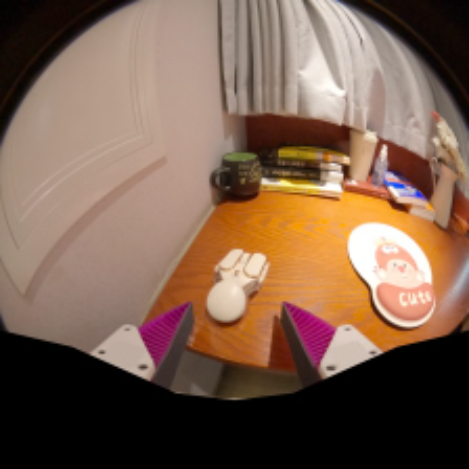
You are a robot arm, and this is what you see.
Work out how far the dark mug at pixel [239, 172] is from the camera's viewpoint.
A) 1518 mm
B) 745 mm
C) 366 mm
C) 366 mm
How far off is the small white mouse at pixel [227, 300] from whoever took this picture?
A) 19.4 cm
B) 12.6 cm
A) 19.4 cm
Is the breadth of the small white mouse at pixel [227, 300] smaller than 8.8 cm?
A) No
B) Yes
B) Yes
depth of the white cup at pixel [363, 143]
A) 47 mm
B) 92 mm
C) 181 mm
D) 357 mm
D) 357 mm
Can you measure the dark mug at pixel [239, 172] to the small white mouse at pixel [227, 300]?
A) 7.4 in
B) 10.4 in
B) 10.4 in
